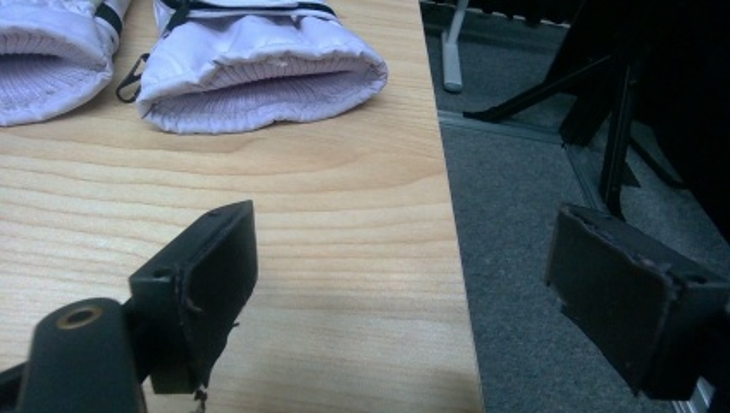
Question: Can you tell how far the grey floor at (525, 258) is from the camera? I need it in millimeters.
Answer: 948 millimetres.

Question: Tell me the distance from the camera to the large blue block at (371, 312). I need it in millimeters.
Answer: Not visible.

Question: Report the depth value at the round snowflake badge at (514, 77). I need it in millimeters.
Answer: Not found.

